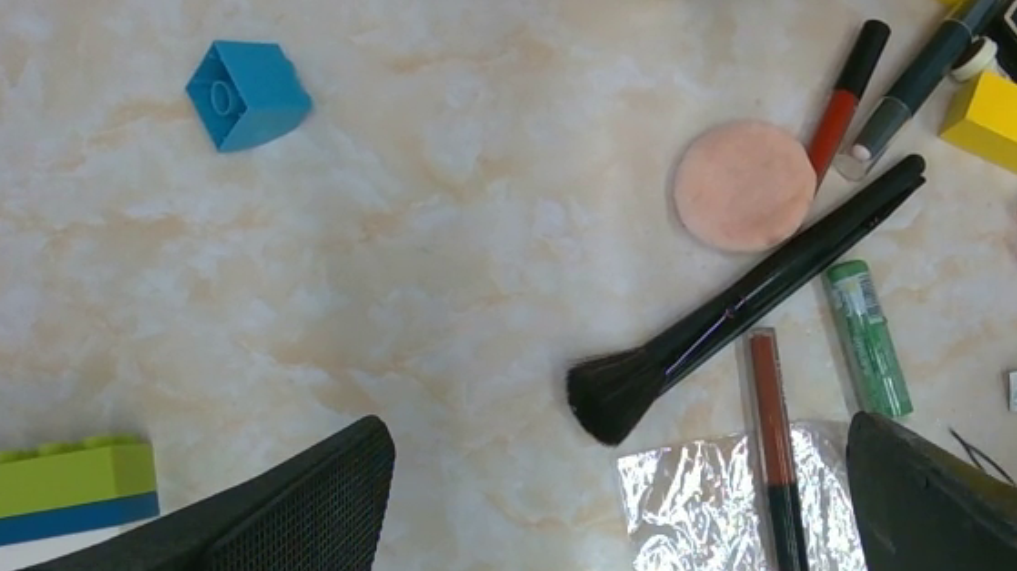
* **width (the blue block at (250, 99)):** 4.3 cm
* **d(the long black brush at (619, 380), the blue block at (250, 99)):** 18.1 cm
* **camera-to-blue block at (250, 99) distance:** 30.1 cm
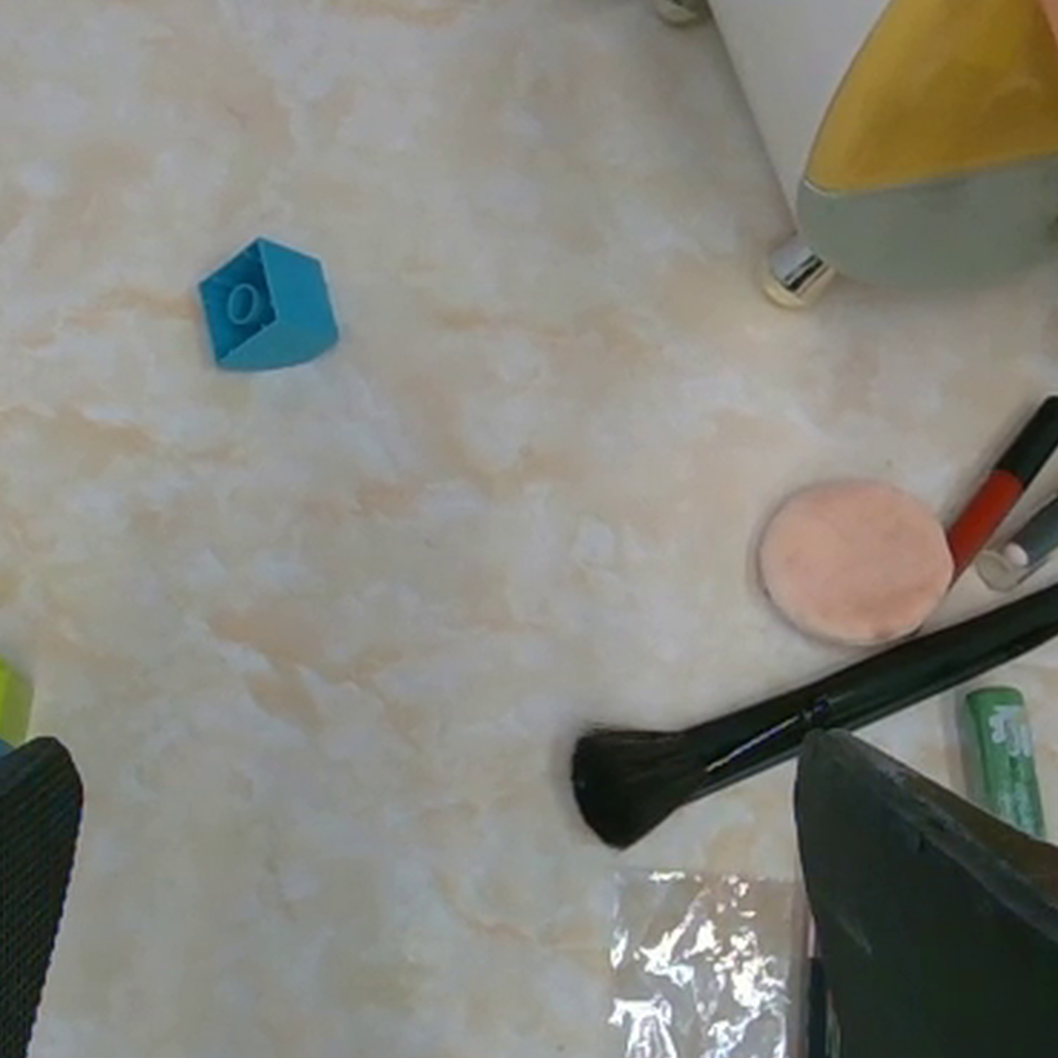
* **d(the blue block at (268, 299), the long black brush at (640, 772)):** 19.1 cm
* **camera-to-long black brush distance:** 37.3 cm
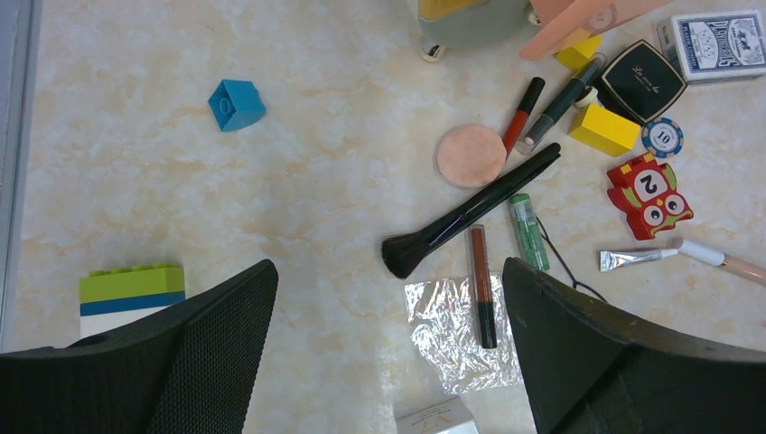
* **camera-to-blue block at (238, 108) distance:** 31.7 cm
